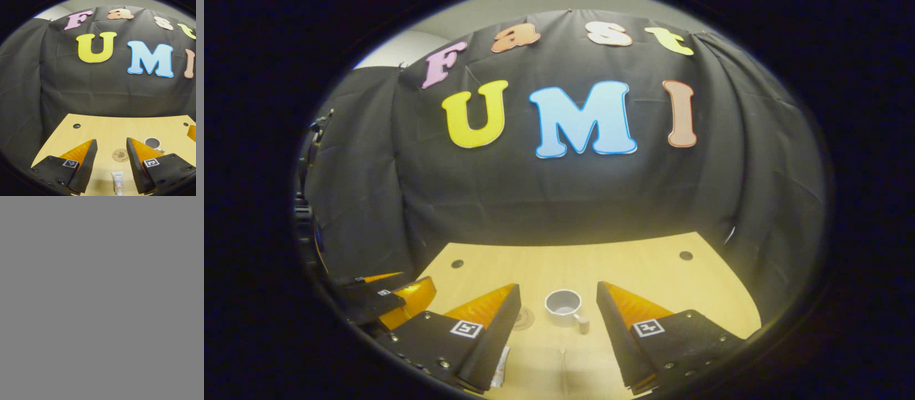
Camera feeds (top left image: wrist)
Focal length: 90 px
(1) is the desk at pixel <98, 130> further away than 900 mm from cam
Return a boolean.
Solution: False
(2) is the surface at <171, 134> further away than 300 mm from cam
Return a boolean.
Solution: True
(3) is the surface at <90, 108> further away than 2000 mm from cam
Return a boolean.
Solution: False
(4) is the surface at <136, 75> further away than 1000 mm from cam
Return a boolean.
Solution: False
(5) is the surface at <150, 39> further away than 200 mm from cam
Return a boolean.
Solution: True
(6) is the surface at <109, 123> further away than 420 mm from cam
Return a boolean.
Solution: True
